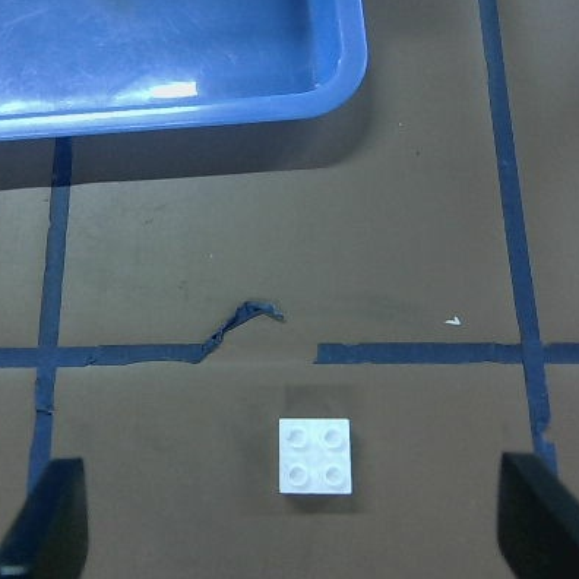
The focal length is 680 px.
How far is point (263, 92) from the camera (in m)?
0.375
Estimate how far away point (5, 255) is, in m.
0.356
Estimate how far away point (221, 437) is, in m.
0.326
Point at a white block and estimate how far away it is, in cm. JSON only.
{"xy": [315, 448], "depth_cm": 30.4}
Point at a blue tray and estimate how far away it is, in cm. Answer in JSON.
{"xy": [51, 5], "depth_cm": 39.8}
